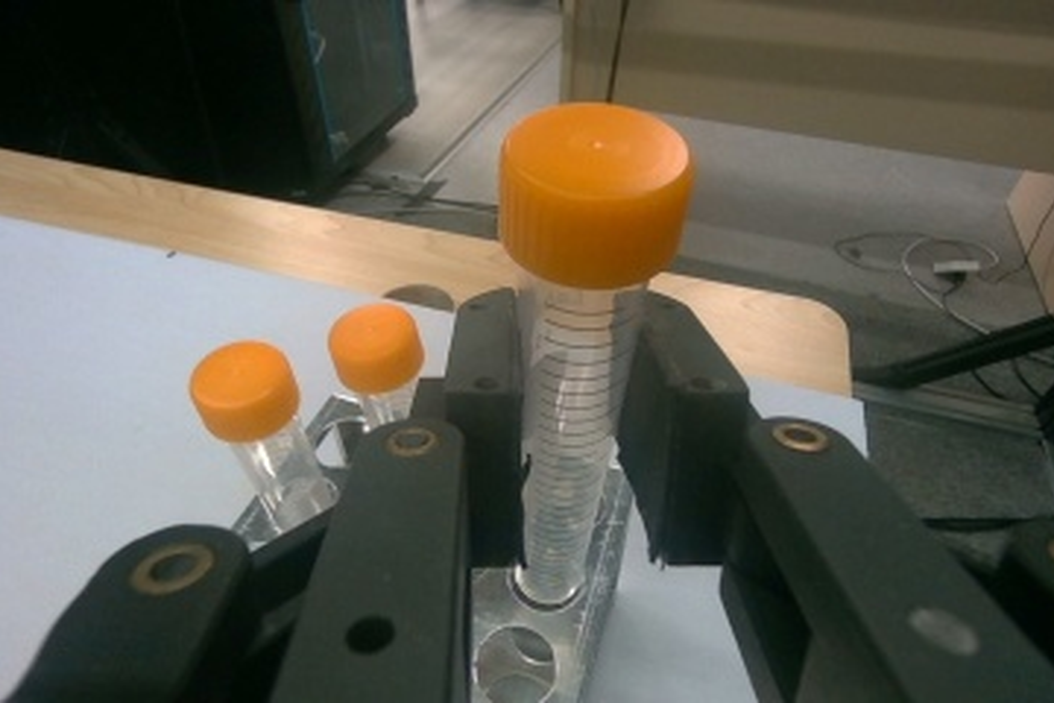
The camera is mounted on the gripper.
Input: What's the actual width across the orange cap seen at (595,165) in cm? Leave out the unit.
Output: 1.9
